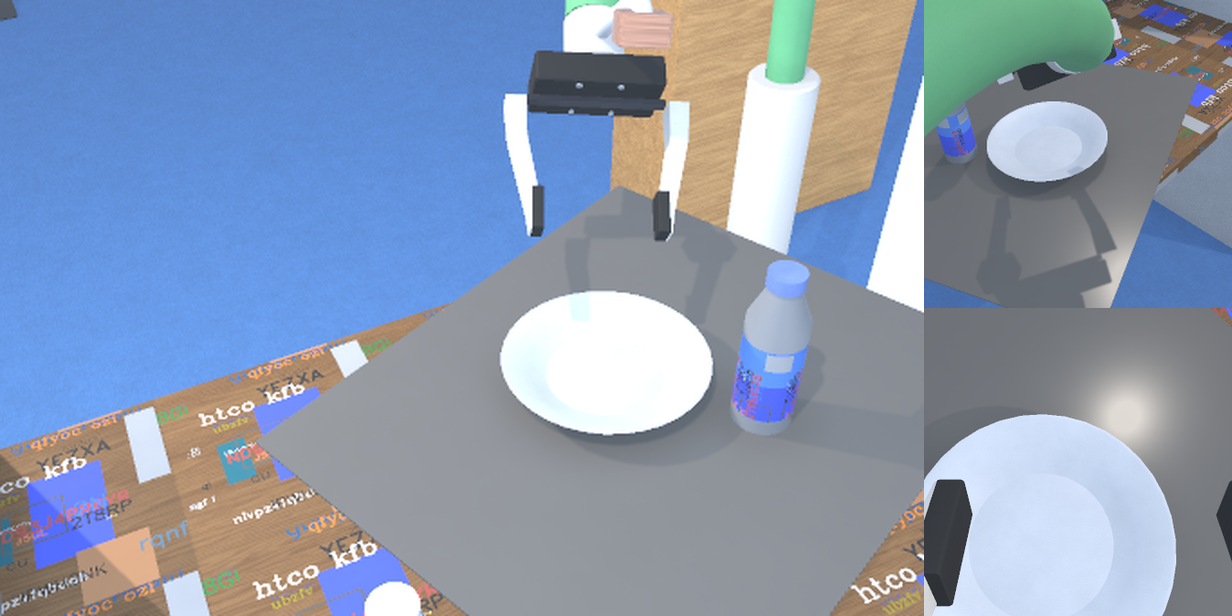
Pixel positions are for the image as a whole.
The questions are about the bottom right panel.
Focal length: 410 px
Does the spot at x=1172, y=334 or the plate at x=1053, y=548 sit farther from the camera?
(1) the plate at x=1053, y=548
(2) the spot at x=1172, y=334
(2)
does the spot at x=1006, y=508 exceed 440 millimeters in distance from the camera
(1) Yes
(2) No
(2)
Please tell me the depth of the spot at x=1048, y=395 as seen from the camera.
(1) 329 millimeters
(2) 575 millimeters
(1)
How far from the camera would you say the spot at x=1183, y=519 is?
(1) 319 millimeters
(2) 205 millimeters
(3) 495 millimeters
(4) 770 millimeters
(1)
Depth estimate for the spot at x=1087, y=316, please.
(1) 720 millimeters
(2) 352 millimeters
(2)
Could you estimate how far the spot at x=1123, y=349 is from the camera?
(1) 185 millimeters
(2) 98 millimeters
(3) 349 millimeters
(3)
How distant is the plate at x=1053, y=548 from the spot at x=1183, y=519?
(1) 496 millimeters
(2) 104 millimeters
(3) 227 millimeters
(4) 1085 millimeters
(2)
